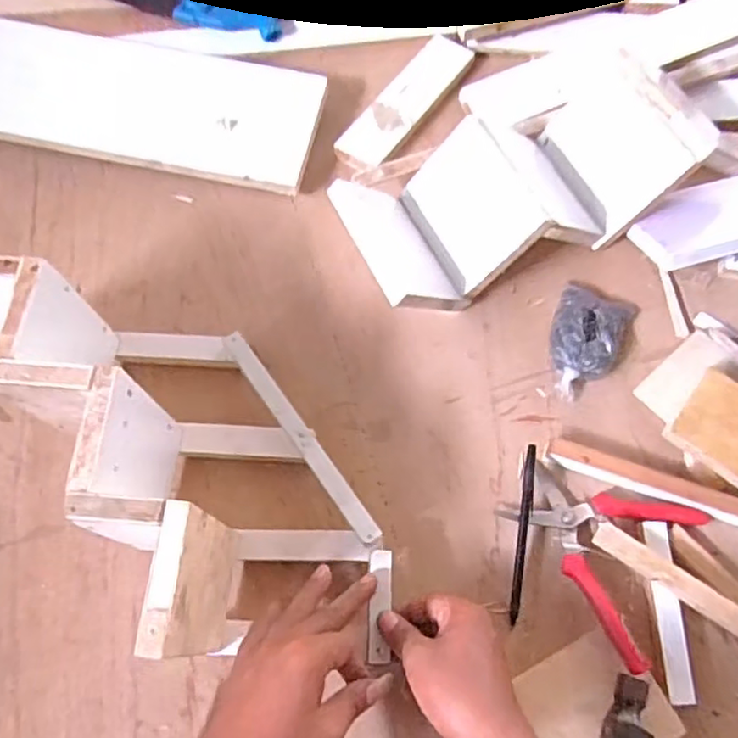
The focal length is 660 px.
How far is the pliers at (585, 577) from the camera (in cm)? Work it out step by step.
Edges: (527, 448), (709, 521)
True size across the line of sight ≈ 16.9 cm
Size in pixels = √((709 − 527)² + (521 − 448)²) = 196 px
Distance from the camera = focal length × true size / size in pixels = 660 × 16.9 / 196 = 56.9 cm
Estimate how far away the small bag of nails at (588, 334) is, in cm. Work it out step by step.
Edges: (603, 292), (565, 398)
True size across the line of sight ≈ 11.1 cm
Size in pixels = √((603 − 565)² + (398 − 292)²) = 113 px
Distance from the camera = focal length × true size / size in pixels = 660 × 11.1 / 113 = 64.8 cm
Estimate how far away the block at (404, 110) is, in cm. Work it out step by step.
Edges: (460, 45), (349, 164)
True size across the line of sight ≈ 18.8 cm
Size in pixels = √((460 − 349)² + (164 − 45)²) = 163 px
Distance from the camera = focal length × true size / size in pixels = 660 × 18.8 / 163 = 76.1 cm
